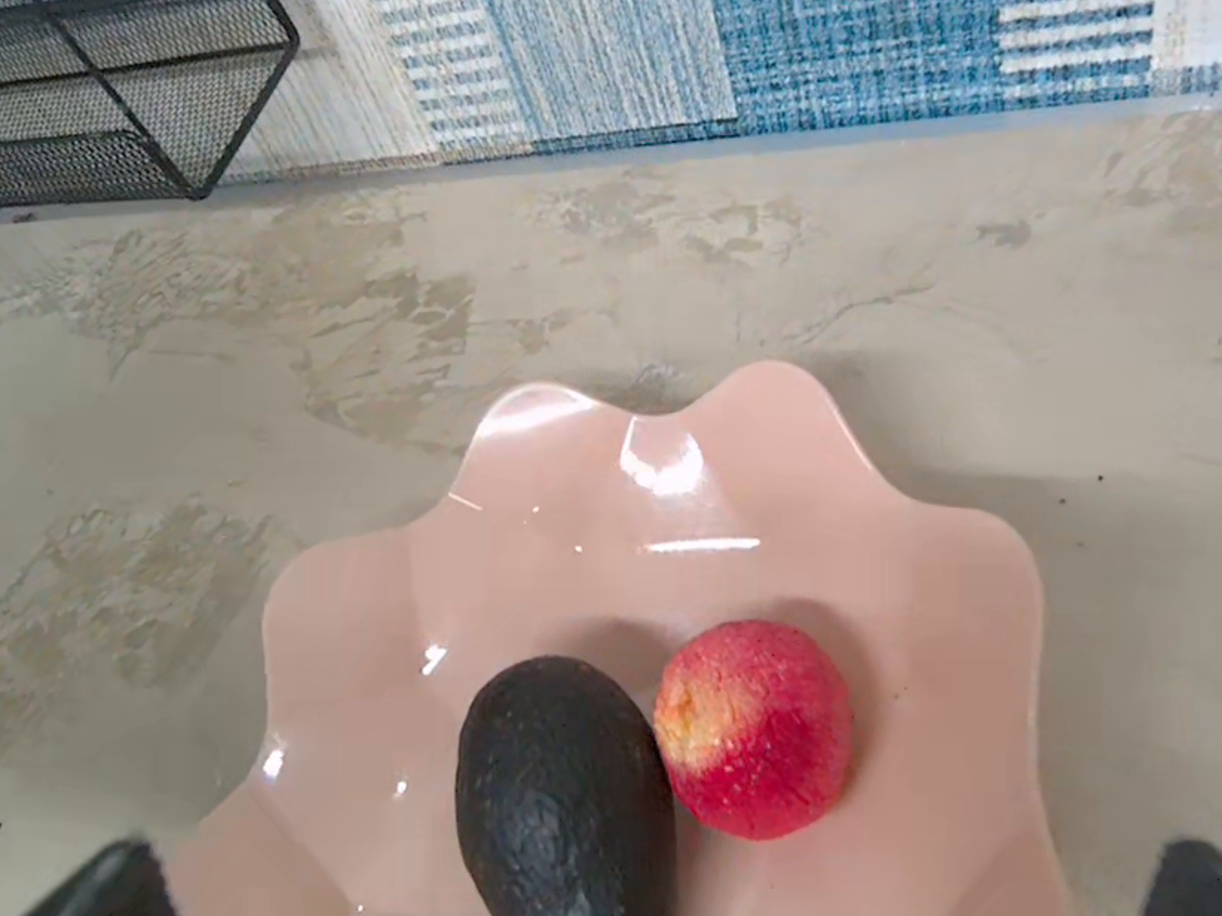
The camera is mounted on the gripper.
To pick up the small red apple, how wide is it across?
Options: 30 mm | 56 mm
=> 56 mm
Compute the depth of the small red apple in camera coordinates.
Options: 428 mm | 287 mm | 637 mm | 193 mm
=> 287 mm
